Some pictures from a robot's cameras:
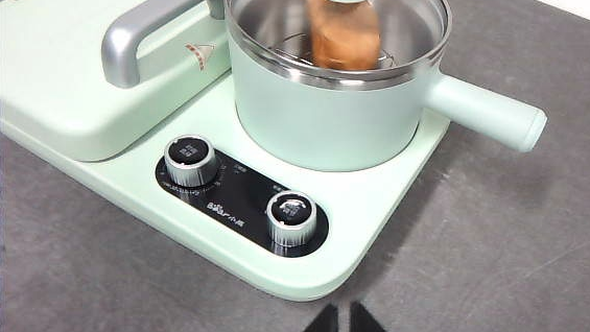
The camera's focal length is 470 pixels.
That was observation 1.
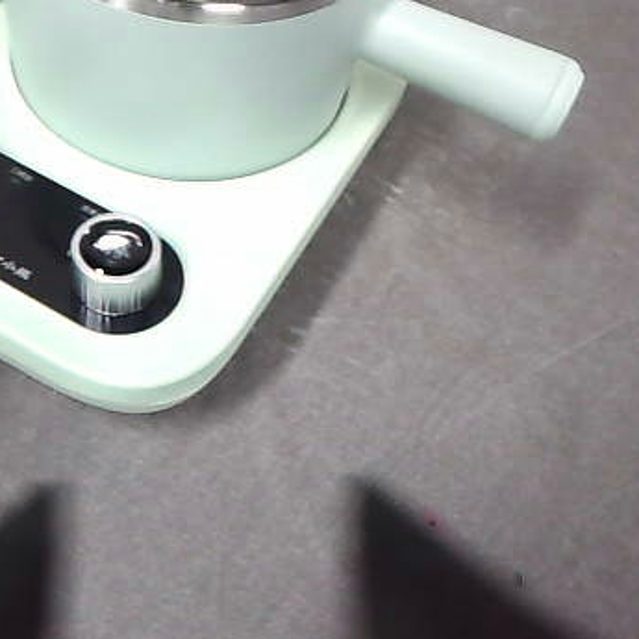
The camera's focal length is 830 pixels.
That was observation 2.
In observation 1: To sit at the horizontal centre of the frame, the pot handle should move left.
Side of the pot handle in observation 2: right.
